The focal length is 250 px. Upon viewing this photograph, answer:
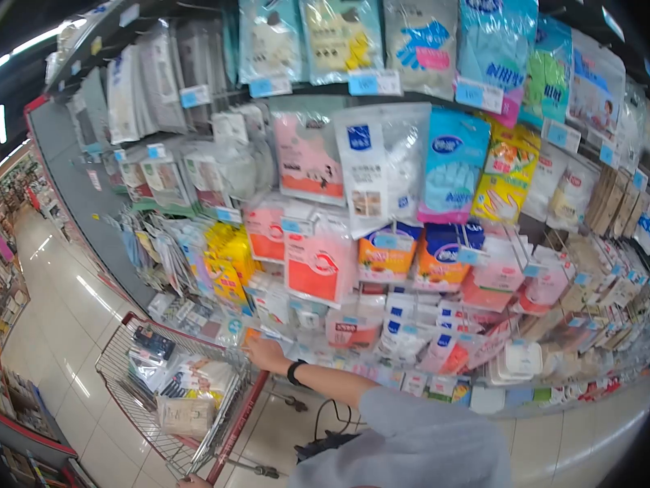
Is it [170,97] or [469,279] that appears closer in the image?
[170,97]

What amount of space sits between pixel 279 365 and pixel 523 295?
82.0 centimetres

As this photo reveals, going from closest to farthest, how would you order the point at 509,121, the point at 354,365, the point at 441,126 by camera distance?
the point at 509,121, the point at 441,126, the point at 354,365

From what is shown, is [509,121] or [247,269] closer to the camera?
[509,121]

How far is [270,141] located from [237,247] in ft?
1.611

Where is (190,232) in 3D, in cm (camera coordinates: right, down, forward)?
(-61.2, -4.9, 102.4)

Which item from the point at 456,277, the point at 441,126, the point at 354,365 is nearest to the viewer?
the point at 441,126

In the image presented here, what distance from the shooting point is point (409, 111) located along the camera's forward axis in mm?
455

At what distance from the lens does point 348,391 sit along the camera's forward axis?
48.2cm

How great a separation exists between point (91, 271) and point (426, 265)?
3.521 meters

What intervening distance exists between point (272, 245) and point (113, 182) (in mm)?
1189

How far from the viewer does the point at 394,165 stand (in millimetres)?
514

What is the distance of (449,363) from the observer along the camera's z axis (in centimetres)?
81.1

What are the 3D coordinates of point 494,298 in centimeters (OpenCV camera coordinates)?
(56.7, 18.2, 67.8)

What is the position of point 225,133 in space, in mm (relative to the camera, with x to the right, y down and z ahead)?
(-250, -281, 552)

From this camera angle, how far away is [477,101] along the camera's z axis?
29.0cm

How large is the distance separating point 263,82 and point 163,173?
26.85 inches

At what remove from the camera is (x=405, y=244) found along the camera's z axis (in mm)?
520

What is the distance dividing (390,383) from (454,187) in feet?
3.769

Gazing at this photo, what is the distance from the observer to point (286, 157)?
63.1 centimetres

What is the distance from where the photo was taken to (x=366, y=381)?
47.5cm

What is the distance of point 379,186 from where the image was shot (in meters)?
0.540
